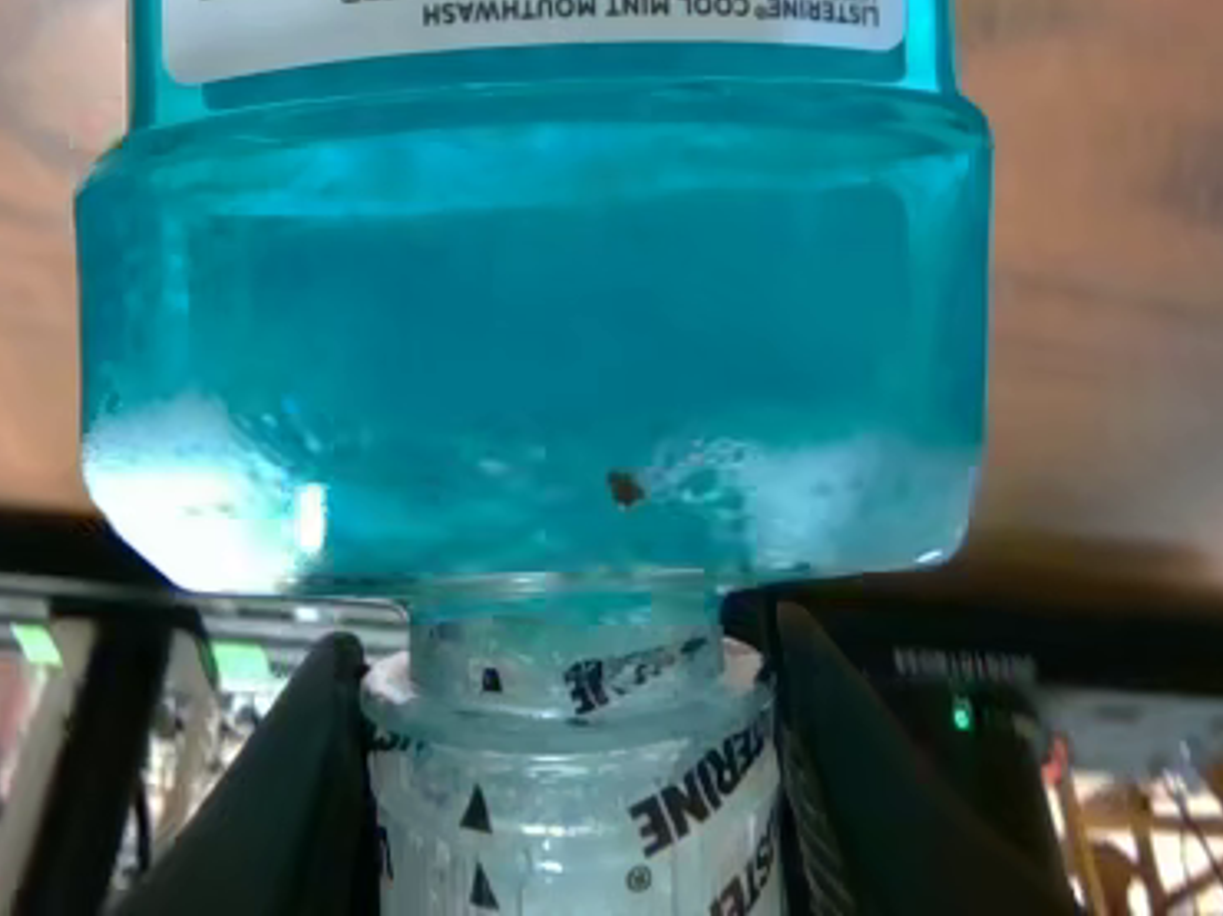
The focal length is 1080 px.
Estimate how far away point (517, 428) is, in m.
0.08
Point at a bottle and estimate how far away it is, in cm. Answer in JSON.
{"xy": [533, 200], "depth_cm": 7.6}
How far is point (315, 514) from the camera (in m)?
0.08
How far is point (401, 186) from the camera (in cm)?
7.7
